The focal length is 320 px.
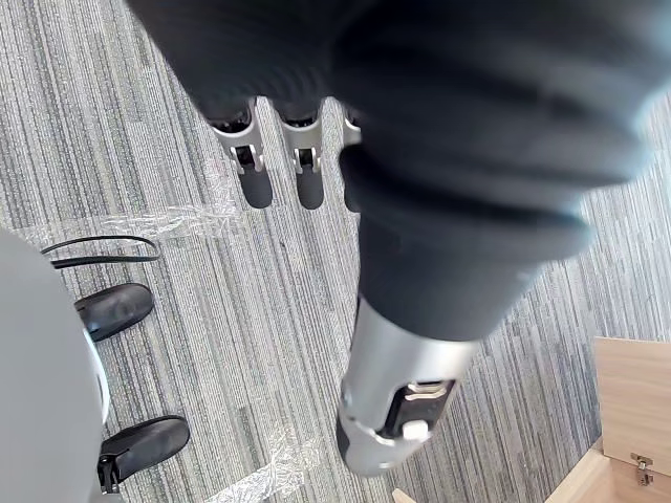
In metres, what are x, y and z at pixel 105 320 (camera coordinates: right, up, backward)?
(-0.363, -0.089, -0.483)

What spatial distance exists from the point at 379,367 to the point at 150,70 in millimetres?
714

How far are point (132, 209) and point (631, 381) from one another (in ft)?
5.033

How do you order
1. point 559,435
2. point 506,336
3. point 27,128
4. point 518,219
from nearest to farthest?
point 518,219
point 27,128
point 506,336
point 559,435

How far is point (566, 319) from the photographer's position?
4.143ft

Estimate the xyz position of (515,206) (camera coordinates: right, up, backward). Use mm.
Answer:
(24, 8, -45)

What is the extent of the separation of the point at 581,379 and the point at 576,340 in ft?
0.555

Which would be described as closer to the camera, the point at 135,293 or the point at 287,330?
the point at 135,293

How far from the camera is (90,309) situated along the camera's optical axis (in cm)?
47.7

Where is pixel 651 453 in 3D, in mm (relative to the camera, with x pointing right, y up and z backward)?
(1018, -639, -1044)

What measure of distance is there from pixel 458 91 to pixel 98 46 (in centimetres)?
73.7

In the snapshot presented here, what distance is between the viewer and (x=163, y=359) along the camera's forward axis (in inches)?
21.55

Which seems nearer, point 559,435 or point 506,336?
point 506,336

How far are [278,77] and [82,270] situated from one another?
23.56 inches

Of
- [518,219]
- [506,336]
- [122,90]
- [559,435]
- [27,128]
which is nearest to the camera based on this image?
[518,219]

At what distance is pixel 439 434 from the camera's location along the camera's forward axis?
2.797ft

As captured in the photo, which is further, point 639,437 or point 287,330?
point 639,437

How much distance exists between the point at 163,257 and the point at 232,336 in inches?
7.42

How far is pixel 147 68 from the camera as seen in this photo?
1.858 ft

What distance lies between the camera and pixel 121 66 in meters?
0.546

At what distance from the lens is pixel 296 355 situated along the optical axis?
0.662 metres

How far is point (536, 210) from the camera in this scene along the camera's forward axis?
4.6cm

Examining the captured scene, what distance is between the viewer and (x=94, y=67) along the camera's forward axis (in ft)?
1.731
